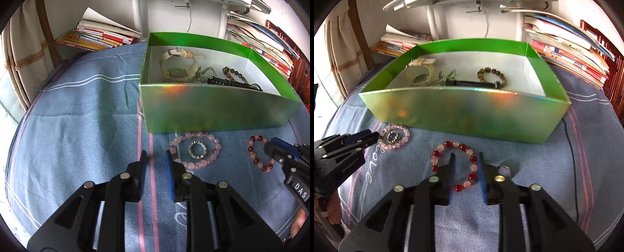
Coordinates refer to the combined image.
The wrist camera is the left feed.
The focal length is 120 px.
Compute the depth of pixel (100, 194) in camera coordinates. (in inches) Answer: about 2.5 inches
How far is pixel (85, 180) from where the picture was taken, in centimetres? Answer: about 11.1 centimetres
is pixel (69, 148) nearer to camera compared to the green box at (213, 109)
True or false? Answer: false
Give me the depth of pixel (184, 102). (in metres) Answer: about 0.099 metres
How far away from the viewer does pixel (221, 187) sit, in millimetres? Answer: about 61 millimetres
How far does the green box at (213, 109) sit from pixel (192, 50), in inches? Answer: about 7.7 inches
